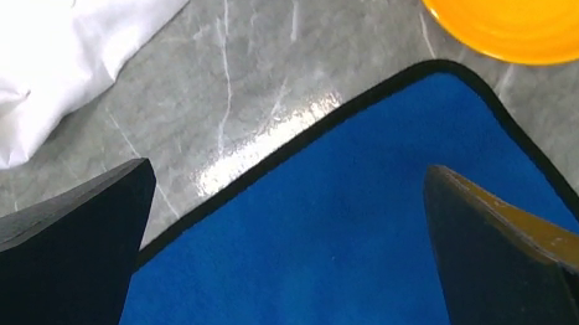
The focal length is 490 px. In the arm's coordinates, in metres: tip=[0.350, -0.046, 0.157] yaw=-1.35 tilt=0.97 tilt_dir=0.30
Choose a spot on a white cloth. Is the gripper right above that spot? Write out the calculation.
White cloth: at (32, 8)
Spot straight below the gripper: (325, 166)
Error right in the picture ≈ -0.184 m
Error up in the picture ≈ 0.097 m
Picture right, in the arm's axes = (cos(yaw), sin(yaw)) = (cos(-1.35), sin(-1.35)) = (0.219, -0.976)
Picture up, in the arm's axes = (-sin(yaw), cos(yaw)) = (0.976, 0.219)
Move = error right · picture right + error up · picture up = -0.184 · (0.219, -0.976) + 0.097 · (0.976, 0.219) = (0.054, 0.201) m
Target = tip + move = (0.350, -0.046) + (0.054, 0.201) = (0.404, 0.155) m
Length of the move = √(0.054² + 0.201²) = 0.208 m
Lined up (within 0.02 m)? 0.208 ≥ 0.02, so no
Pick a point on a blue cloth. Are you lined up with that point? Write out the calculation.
Blue cloth: at (298, 299)
Spot straight below the gripper: (325, 166)
Error right in the picture ≈ -0.017 m
Error up in the picture ≈ -0.078 m
Picture right, in the arm's axes = (cos(yaw), sin(yaw)) = (cos(-1.35), sin(-1.35)) = (0.219, -0.976)
Picture up, in the arm's axes = (-sin(yaw), cos(yaw)) = (0.976, 0.219)
Move = error right · picture right + error up · picture up = -0.017 · (0.219, -0.976) + (-0.078) · (0.976, 0.219) = (-0.080, 0.000) m
Target = tip + move = (0.350, -0.046) + (-0.080, 0.000) = (0.270, -0.046) m
Length of the move = √((-0.080)² + 0.000²) = 0.080 m
Lined up (within 0.02 m)? 0.080 ≥ 0.02, so no
